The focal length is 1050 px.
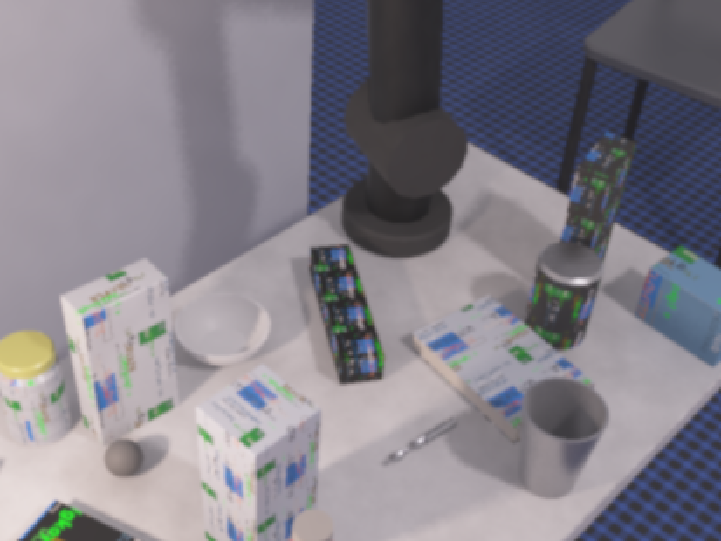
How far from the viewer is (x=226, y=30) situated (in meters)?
1.54

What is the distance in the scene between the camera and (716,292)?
47.10 inches

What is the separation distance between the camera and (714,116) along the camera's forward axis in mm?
2814

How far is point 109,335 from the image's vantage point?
994 millimetres

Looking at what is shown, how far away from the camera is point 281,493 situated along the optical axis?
2.933ft

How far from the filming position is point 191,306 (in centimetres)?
119.3

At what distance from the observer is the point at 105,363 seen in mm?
1012

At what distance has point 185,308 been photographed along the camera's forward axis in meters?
1.19
